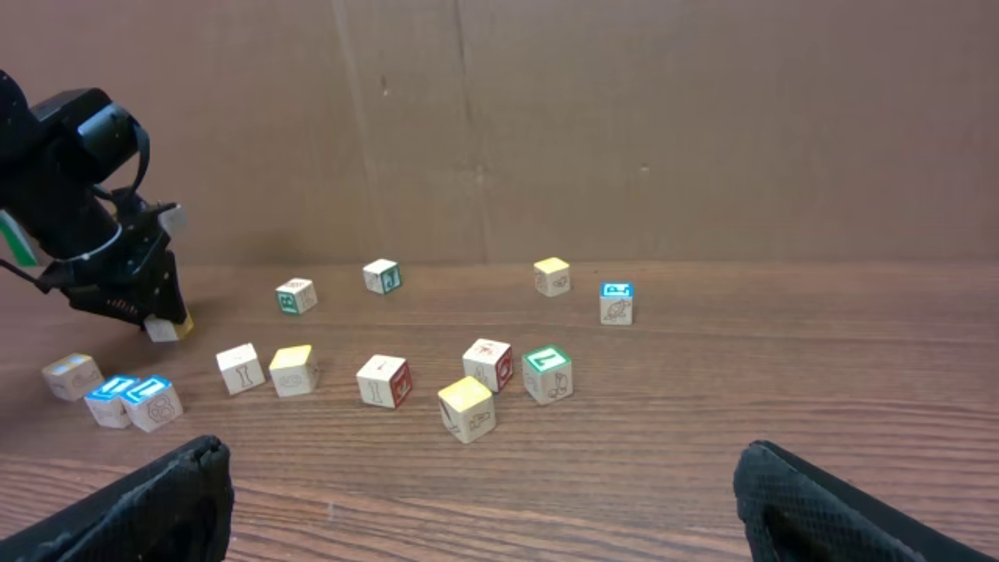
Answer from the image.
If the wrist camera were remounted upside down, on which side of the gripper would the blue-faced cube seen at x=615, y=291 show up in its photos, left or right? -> left
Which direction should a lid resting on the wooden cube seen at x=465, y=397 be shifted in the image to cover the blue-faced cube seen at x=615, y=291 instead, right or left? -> right
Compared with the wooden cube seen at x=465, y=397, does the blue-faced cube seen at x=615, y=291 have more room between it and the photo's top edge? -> no
